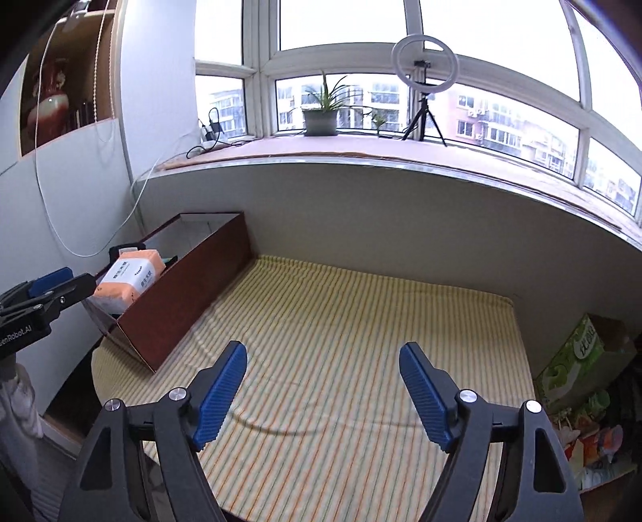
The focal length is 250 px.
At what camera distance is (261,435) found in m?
0.216

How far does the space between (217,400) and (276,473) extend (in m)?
0.178

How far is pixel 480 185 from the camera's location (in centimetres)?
28.1

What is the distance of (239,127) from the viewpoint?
0.948 meters

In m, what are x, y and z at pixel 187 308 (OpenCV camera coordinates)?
(-0.202, 0.044, 0.331)

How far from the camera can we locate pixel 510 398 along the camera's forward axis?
0.700 ft

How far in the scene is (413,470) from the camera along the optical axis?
17.4cm

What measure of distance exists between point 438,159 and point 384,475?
49.7 centimetres

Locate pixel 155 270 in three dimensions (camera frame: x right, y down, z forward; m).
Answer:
(-0.254, -0.014, 0.317)

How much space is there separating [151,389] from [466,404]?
34.7 cm

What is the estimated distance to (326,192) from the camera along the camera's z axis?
37.2 centimetres

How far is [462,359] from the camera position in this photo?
0.275 meters

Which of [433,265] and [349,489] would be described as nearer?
[349,489]

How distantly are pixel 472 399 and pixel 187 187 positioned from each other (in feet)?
1.851

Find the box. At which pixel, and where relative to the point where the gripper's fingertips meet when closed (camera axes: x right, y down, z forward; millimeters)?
[180,289], offset (-204, -22, 186)

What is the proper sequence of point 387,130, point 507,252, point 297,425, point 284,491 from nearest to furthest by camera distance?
point 284,491 < point 297,425 < point 507,252 < point 387,130

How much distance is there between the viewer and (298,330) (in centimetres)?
33.7

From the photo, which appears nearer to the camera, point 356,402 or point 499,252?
point 356,402

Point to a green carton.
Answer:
(578, 357)
